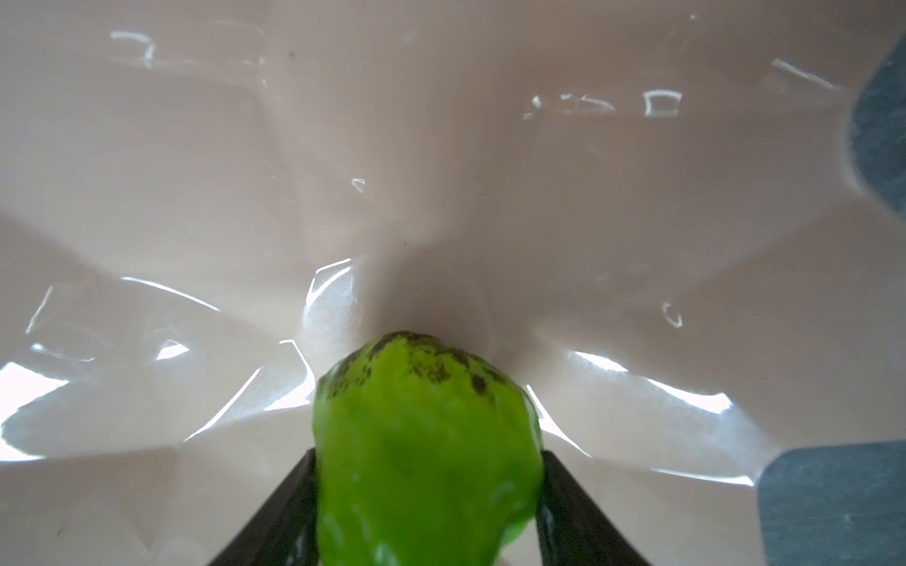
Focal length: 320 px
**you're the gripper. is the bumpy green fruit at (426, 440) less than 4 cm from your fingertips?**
Yes

